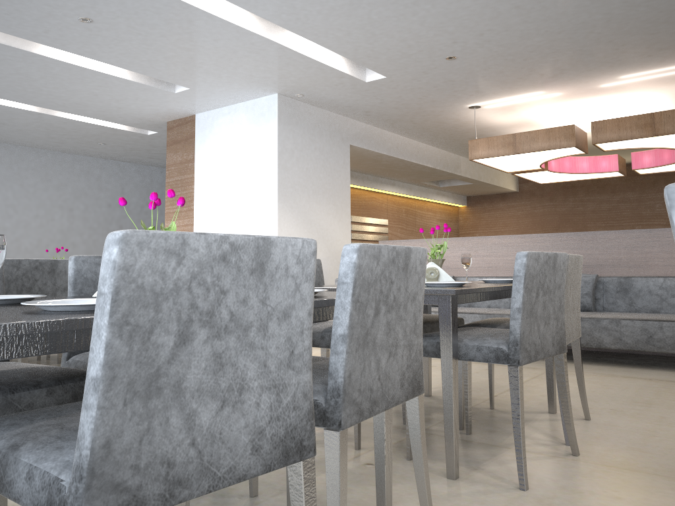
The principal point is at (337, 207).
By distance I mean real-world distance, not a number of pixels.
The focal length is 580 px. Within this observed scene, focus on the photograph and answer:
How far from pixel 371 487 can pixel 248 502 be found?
1.31ft

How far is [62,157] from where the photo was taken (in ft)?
28.8

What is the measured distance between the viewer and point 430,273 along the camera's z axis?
102 inches

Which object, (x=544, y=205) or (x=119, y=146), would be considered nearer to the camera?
(x=119, y=146)

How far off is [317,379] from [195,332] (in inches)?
21.1

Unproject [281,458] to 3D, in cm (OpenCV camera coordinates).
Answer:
(-9, 41, 95)

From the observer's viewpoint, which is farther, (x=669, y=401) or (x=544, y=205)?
(x=544, y=205)

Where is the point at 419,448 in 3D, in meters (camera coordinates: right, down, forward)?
(0.21, 0.62, 1.49)

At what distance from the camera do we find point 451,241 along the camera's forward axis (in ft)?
19.0

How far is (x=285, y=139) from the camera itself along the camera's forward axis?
5.99 m

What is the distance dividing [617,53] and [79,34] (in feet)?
14.3

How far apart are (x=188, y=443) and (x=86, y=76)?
526 cm

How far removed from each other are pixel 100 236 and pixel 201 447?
9049 mm

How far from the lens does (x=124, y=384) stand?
758 mm

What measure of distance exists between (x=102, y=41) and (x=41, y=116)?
2.69 meters

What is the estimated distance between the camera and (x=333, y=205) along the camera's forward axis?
6566 millimetres

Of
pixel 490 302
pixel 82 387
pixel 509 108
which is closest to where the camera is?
pixel 82 387

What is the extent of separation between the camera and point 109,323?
74 cm

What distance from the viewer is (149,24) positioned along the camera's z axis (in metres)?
4.27

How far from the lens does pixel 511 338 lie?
1948 mm

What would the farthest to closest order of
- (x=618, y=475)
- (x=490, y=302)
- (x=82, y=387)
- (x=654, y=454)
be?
1. (x=490, y=302)
2. (x=654, y=454)
3. (x=618, y=475)
4. (x=82, y=387)

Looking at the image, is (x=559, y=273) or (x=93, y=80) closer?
(x=559, y=273)

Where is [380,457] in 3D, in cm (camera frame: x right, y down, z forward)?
(12, 70, 163)
